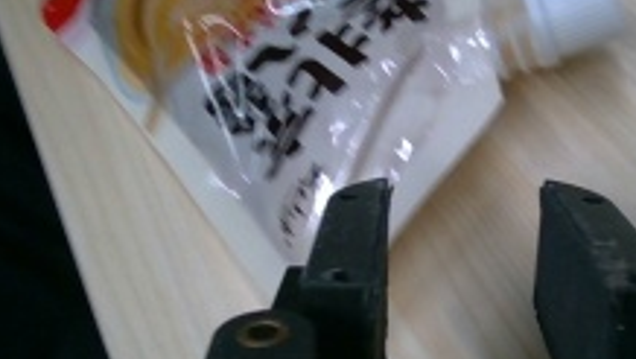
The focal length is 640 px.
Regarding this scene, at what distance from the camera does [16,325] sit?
0.866 feet

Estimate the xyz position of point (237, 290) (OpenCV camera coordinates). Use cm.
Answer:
(-1.9, 2.7, 15.7)

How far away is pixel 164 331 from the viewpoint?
0.531 feet

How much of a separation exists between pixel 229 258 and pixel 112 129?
65 mm

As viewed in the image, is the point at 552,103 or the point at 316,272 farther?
the point at 552,103

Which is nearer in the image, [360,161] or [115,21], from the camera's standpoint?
[360,161]

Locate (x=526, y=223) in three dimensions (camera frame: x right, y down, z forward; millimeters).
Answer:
(45, 9, 131)

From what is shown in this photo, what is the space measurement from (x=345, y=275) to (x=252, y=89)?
0.309 ft

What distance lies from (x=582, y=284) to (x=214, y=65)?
116mm

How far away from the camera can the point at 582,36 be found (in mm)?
133

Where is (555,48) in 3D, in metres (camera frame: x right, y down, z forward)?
(0.053, -0.029, 0.136)

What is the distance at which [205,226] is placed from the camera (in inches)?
6.67

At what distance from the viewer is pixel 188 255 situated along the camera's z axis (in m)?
0.168

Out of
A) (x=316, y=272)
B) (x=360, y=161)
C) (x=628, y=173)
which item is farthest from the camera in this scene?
(x=360, y=161)

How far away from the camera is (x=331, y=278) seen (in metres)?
0.075

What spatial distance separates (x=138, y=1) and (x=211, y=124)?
47 mm

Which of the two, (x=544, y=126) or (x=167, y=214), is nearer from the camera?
(x=544, y=126)

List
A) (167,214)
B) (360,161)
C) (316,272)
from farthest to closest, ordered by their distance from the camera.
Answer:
(167,214) → (360,161) → (316,272)

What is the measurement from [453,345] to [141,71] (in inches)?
4.59

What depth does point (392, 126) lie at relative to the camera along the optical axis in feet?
0.478

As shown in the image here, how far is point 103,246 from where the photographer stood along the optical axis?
0.182m

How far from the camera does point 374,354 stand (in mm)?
74

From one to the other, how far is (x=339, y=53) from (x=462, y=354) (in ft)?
0.248
